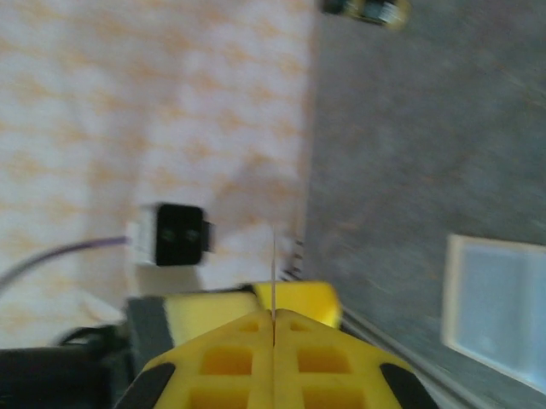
Prompt: From the camera, how far is the spot at [426, 112]?
Response: Around 14.5 inches

Prompt: Which of these two is further from the camera: the spot at [349, 164], the spot at [239, 232]?
Response: The spot at [239, 232]

Prompt: Depth reading at the spot at [361, 293]?
Response: Around 18.3 inches

